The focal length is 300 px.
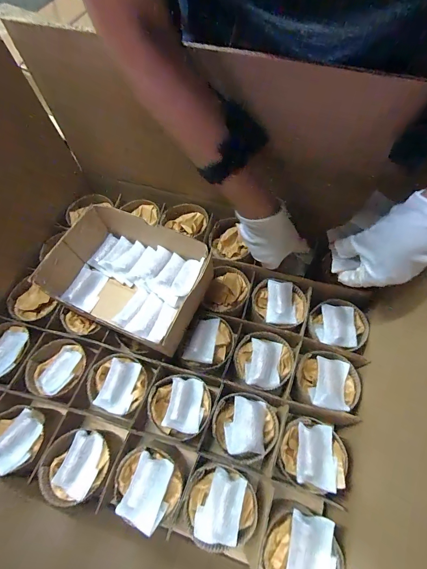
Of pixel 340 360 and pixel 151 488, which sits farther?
pixel 340 360

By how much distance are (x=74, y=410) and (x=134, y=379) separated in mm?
90

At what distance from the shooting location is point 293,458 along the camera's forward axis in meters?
0.397

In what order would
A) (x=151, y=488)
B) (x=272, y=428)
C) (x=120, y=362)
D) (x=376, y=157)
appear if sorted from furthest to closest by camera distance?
(x=120, y=362), (x=272, y=428), (x=151, y=488), (x=376, y=157)

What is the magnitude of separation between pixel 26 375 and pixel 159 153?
43.7 cm

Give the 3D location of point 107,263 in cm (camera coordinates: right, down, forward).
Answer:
(-16.9, -3.5, 47.6)

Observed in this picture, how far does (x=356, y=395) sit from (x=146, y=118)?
56.5 centimetres

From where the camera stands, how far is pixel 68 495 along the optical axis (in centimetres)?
39.6

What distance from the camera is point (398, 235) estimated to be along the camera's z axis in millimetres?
287

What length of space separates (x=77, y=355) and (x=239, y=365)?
24.3 cm

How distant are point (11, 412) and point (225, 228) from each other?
1.436 ft

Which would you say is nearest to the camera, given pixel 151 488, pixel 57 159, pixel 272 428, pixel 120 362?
pixel 151 488

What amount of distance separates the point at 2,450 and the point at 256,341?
373 mm

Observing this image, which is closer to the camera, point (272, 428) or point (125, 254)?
point (272, 428)

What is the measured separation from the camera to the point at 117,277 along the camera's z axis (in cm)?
48.5

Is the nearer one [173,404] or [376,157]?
[376,157]

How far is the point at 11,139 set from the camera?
444mm

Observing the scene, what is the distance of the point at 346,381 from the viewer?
43.7 centimetres

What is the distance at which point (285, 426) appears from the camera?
40.0 cm

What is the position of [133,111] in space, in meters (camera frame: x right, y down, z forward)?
(-0.140, -0.303, 0.512)

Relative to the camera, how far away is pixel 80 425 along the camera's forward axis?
482 millimetres

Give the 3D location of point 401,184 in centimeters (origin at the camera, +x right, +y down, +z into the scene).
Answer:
(20.7, -11.0, 32.1)

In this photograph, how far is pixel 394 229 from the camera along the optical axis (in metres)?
0.287
